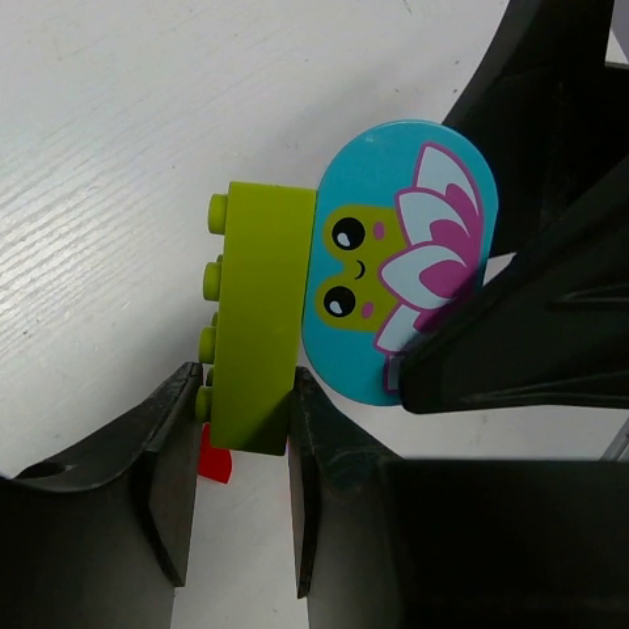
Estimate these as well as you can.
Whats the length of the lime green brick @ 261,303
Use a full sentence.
The real-world length of the lime green brick @ 261,303 comes to approximately 6.4 cm.

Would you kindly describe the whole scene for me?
A pale, wood-grained surface fills the background, with black gripper parts coming in from the bottom and right. Near the middle are a lime green toy brick with round studs and a rounded blue piece decorated with a cute green face and pink and white petals. A small bit of something red is visible near the lower end of the green brick.

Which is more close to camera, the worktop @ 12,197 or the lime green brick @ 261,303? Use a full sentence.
From the camera's viewpoint, the closer of the worktop @ 12,197 and the lime green brick @ 261,303 is the lime green brick.

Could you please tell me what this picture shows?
Black gripper jaws are around a lime green toy brick, next to a rounded blue toy piece printed with a smiling face and a pink and white flower, above a pale surface.

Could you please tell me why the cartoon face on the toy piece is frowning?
It isn't frowning; it's smiling.

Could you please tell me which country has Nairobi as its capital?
Kenya.

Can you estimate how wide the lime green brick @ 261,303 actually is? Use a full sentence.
The estimated width of the lime green brick @ 261,303 is 1.9 cm.

